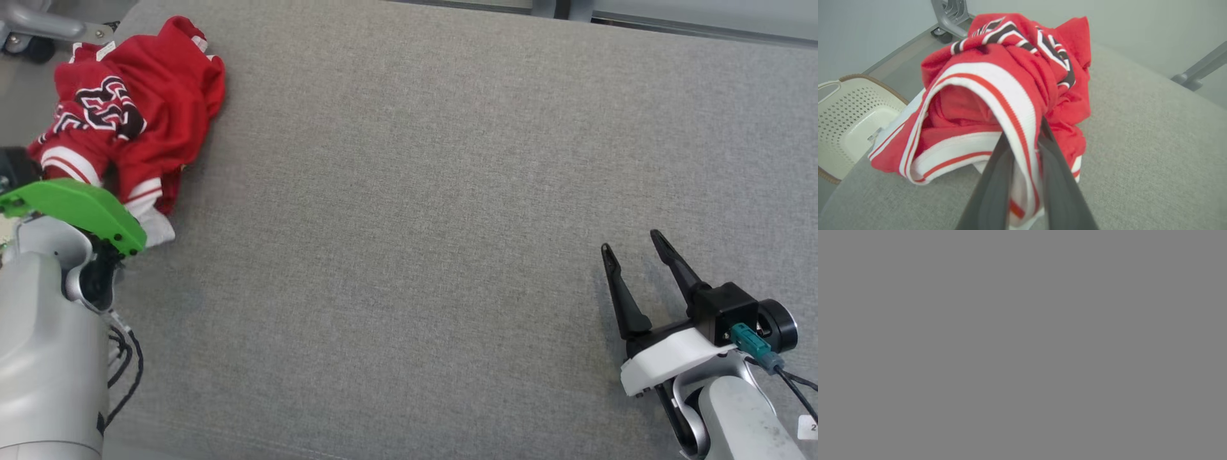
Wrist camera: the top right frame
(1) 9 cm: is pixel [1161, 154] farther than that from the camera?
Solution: yes
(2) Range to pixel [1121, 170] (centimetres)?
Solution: The camera sees pixel [1121, 170] at a depth of 18.3 cm.
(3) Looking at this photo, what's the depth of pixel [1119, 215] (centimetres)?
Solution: The camera is separated from pixel [1119, 215] by 15.9 cm.
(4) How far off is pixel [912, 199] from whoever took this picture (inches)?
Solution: Measured from the camera, pixel [912, 199] is 5.9 in away.
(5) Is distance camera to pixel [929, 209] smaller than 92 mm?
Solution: no
